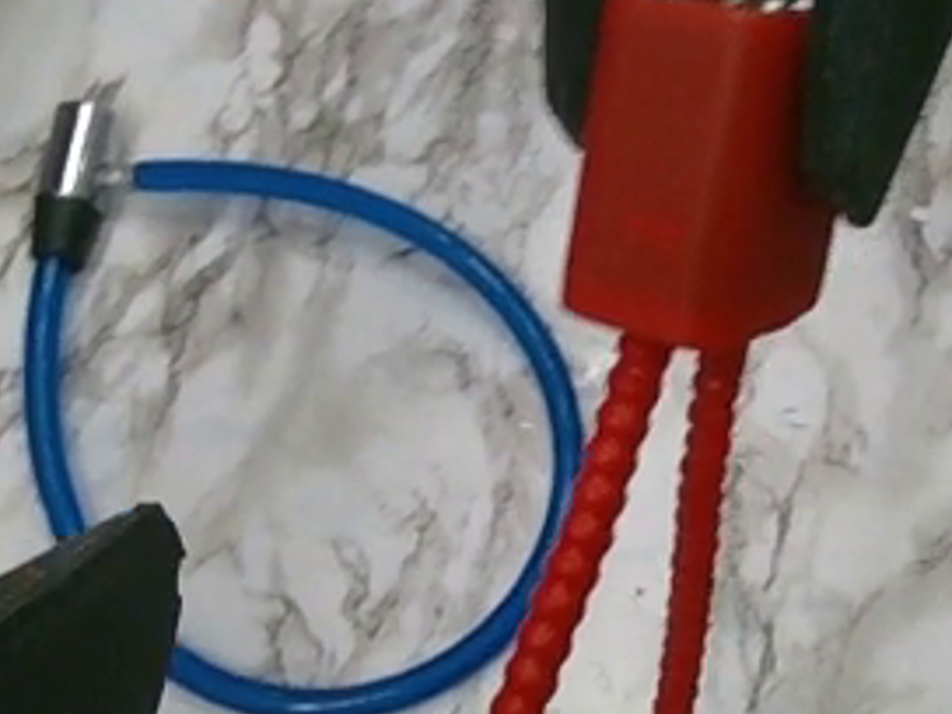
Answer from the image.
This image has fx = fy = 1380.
Input: Please, the length of the small red lock block? Round it. Don't use digits.
Output: Three centimetres.
Input: Tell me the width of the small red lock block in the real world. Round it. Don't use digits.
Output: Two centimetres.
Input: How far away does the small red lock block sit from the point where this was shot? Round it. Don't use digits.
Output: Twelve centimetres.
